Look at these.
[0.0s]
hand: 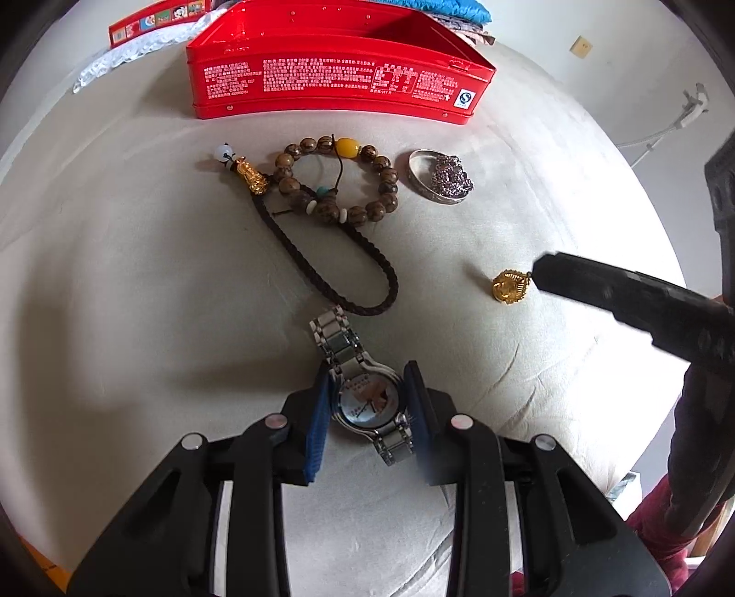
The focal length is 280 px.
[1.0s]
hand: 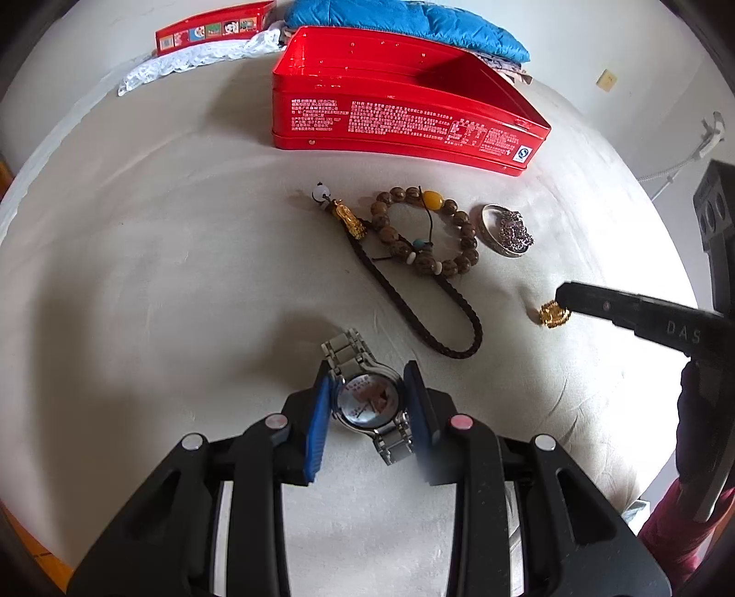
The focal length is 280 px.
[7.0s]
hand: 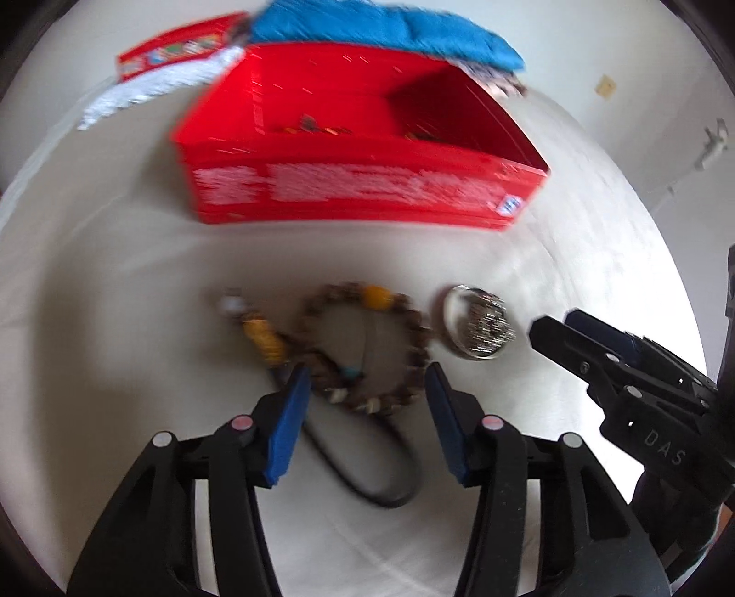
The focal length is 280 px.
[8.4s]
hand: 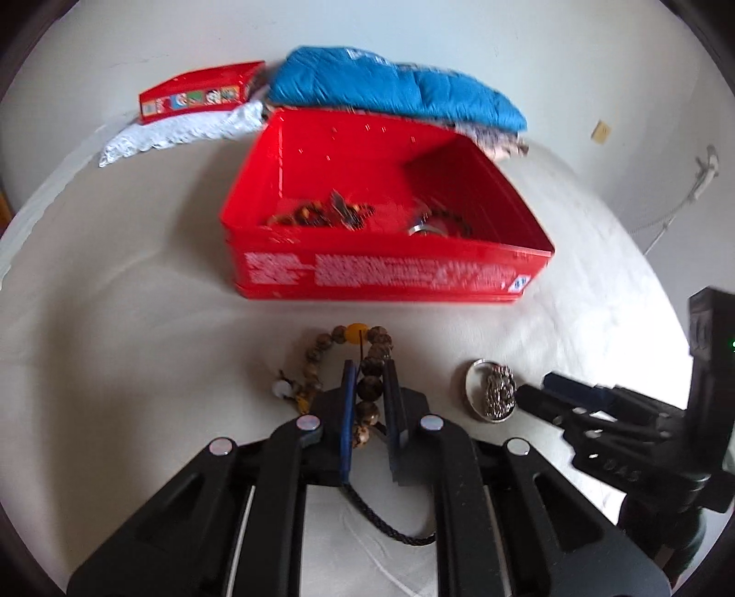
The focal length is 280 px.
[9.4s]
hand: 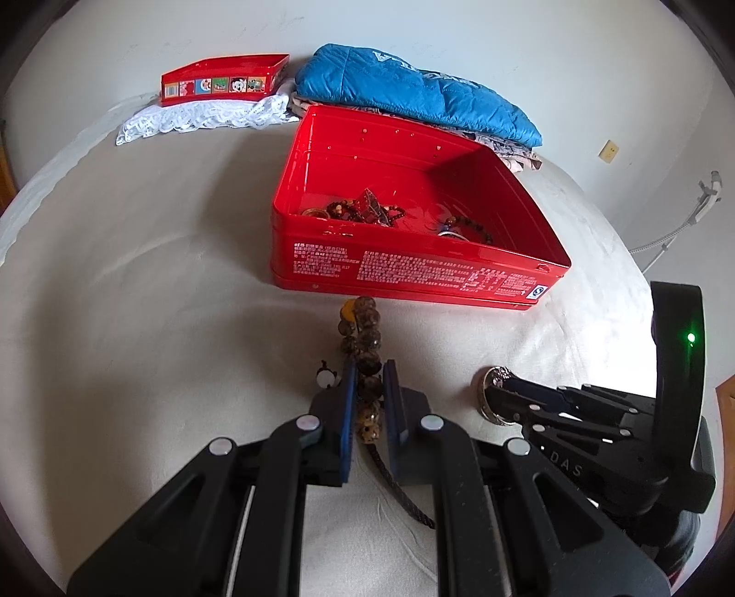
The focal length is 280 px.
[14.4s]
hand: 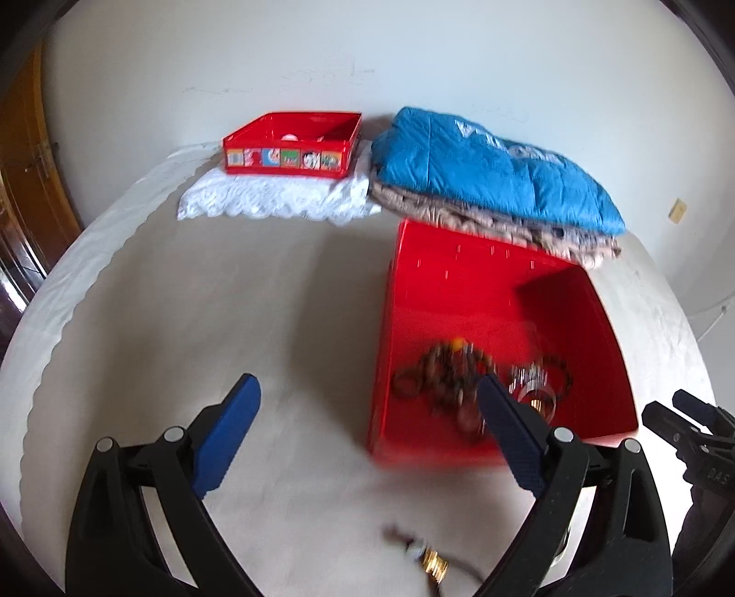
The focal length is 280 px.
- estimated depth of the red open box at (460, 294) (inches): 12.6
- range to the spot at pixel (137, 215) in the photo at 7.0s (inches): 6.2
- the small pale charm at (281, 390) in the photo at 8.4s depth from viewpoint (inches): 5.9
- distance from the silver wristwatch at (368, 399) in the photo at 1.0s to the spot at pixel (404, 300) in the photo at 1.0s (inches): 2.7
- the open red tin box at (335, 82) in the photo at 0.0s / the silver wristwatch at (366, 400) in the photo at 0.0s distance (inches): 8.2
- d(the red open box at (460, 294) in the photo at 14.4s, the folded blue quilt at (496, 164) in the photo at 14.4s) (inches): 8.7
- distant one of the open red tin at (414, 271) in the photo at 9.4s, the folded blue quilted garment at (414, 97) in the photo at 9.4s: folded blue quilted garment
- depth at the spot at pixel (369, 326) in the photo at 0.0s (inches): 5.2
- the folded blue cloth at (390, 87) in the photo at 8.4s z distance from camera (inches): 14.0
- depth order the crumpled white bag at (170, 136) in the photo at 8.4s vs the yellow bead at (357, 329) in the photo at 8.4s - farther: crumpled white bag
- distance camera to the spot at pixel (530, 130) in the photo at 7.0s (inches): 13.5
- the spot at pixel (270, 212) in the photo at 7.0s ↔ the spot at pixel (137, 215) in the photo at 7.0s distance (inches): 4.7
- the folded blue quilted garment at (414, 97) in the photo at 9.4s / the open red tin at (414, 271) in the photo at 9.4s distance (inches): 14.2
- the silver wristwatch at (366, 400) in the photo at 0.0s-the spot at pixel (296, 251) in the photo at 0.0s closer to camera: silver wristwatch at (366, 400) in the photo at 0.0s
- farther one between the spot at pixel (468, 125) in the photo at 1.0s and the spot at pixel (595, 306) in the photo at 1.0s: spot at pixel (468, 125) in the photo at 1.0s
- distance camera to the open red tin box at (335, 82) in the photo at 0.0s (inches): 6.3
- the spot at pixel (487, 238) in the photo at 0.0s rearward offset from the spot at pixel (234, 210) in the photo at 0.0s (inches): 1.2
